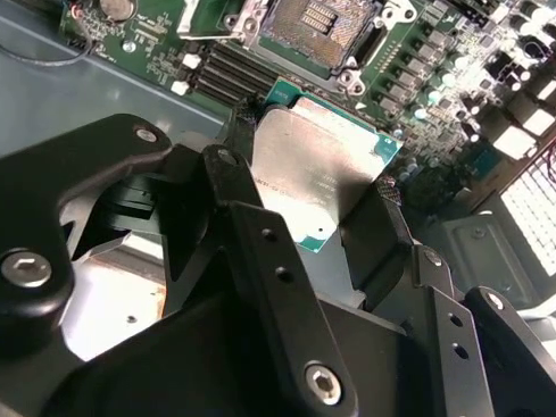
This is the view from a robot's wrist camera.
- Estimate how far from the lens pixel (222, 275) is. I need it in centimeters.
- 8.8 centimeters
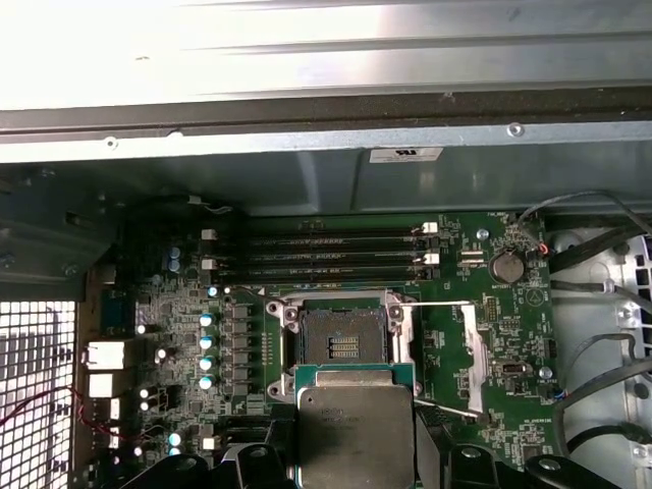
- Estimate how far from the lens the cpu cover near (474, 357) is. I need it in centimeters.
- 26.9 centimeters
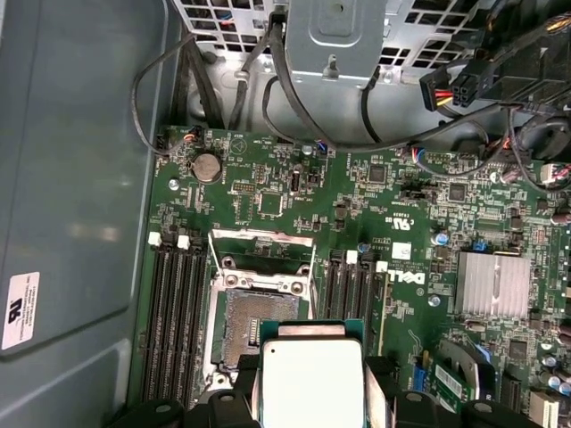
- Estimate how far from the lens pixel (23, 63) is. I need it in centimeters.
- 13.7 centimeters
